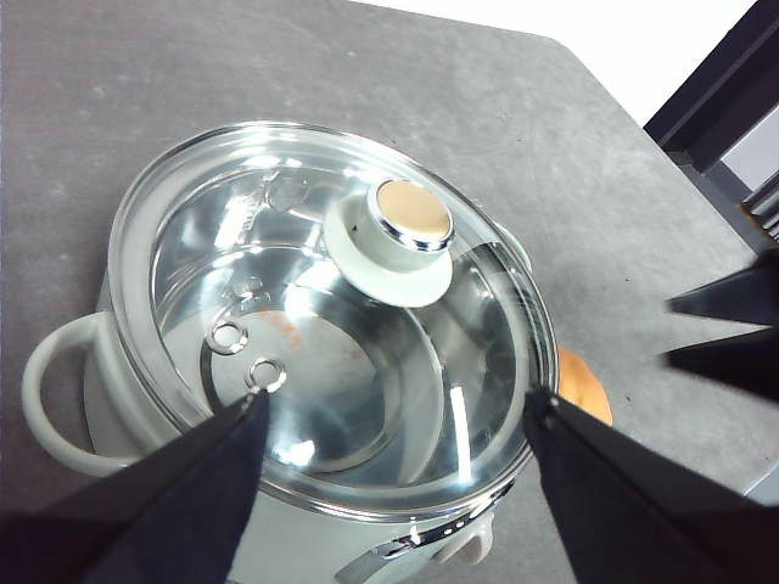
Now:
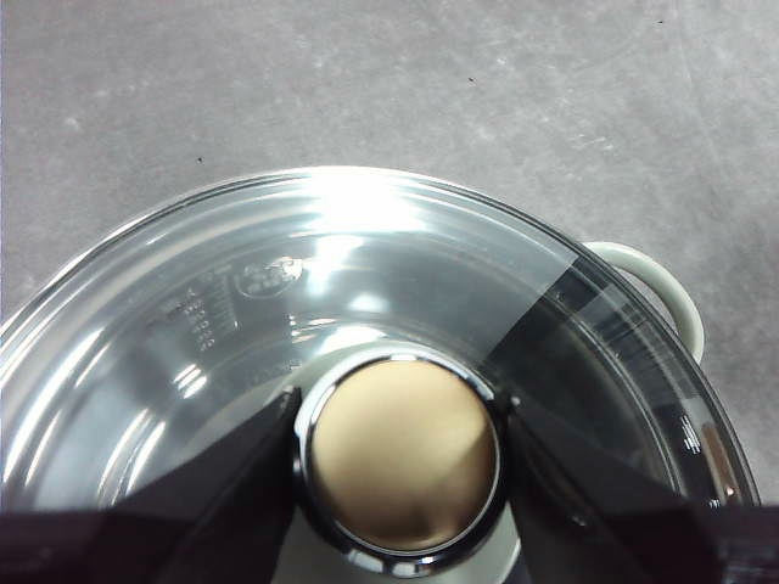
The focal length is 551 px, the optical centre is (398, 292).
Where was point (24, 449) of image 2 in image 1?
[161, 225]
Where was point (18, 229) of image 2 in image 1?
[52, 151]
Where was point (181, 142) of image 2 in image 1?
[184, 126]
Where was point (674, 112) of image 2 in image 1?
[523, 195]
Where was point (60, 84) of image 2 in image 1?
[90, 62]
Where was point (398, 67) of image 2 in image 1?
[344, 120]
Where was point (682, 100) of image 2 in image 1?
[528, 189]
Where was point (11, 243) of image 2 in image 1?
[45, 159]
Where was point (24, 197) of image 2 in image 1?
[58, 131]
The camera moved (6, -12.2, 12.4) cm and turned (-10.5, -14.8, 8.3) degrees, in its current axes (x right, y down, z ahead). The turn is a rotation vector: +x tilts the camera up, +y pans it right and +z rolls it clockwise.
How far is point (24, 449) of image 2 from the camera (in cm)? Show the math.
Same point in image 1: (161, 225)
Lens distortion: small
Corrected for the turn = (161, 225) rotated by (10.5, 14.8, -8.3) degrees = (297, 152)
Shift in y = 152 - 449 = -297 px
Pixels from centre = 152 - 292 = -140 px
Depth = (focal length × move down - pixels from centre × move ahead) / shift = (551 × (-12.2) - (-140) × 12.4) / (-297) = (-6722.2 - (-1736)) / (-297) = -4986.2 / (-297) = 16.8 cm
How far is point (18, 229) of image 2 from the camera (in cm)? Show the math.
Same point in image 1: (52, 151)
Lens distortion: small
Corrected for the turn = (52, 151) rotated by (10.5, 14.8, -8.3) degrees = (192, 101)
Shift in x = 192 - 18 = 174 px
Pixels from centre = 192 - 398 = -206 px
Depth = (focal length × move right - pixels from centre × move ahead) / shift = (551 × 6 - (-206) × 12.4) / 174 = (3306 - (-2554.4)) / 174 = 5860.4 / 174 = 33.7 cm
